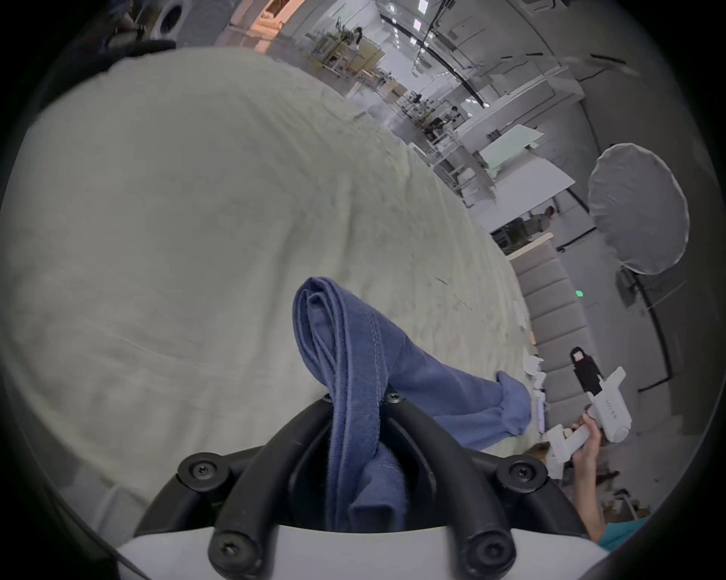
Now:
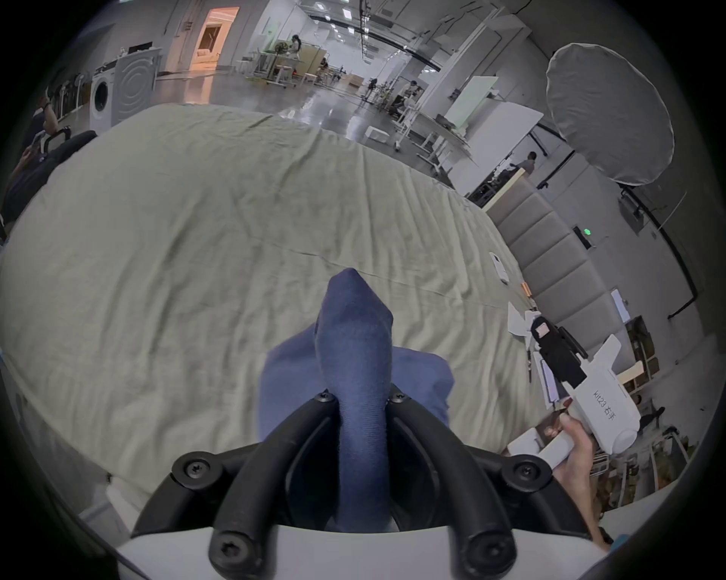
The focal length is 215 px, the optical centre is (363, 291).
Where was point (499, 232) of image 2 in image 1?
[519, 283]
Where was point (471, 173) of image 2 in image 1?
[491, 214]
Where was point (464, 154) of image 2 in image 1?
[490, 195]
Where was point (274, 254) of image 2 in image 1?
[421, 278]
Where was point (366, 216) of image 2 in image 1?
[457, 254]
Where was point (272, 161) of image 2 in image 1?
[389, 171]
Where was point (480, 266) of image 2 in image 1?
[510, 312]
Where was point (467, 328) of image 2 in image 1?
[506, 363]
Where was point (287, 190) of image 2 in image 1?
[411, 211]
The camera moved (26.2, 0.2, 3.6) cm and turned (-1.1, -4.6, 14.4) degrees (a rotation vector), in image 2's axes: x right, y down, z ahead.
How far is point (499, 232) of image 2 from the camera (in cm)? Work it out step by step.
Same point in image 1: (519, 283)
Lens distortion: too large to triangulate
Depth ≈ 103.1 cm
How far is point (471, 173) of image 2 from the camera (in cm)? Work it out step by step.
Same point in image 1: (491, 214)
Lens distortion: too large to triangulate
Depth ≈ 252.7 cm
